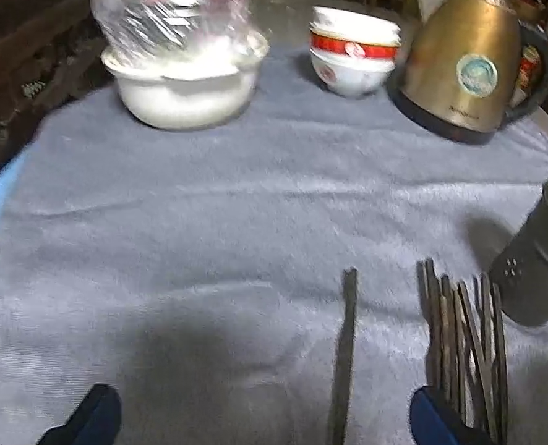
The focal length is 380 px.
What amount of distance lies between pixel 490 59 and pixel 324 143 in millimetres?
240

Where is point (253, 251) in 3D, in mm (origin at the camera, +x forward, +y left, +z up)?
(294, 16, -22)

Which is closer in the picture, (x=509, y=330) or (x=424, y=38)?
(x=509, y=330)

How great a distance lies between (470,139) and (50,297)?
19.83 inches

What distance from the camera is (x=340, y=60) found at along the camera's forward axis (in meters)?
0.449

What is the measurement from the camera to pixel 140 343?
23.0 cm

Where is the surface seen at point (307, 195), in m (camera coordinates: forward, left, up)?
(0.346, -0.031, 0.025)

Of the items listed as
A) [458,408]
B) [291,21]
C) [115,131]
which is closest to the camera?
[458,408]

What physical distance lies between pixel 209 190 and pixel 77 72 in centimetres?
40.9

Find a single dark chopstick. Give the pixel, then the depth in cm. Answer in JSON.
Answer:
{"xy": [340, 380], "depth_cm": 22.5}

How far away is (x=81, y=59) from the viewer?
0.552 metres

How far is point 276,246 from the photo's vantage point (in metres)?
0.299

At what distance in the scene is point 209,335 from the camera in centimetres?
23.9

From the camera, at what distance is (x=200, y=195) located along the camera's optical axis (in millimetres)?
334

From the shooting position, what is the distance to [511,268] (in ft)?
0.860

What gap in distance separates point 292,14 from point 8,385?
11.747 ft

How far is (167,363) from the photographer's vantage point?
0.731 feet

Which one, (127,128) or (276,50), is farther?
(276,50)
